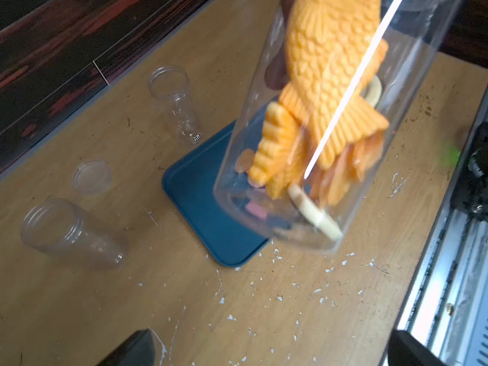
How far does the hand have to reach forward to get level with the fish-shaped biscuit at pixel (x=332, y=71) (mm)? 32
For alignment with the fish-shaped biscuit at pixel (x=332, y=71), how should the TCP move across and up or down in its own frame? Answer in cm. 2 right and 9 up
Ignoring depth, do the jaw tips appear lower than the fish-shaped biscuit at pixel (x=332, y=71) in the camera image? yes
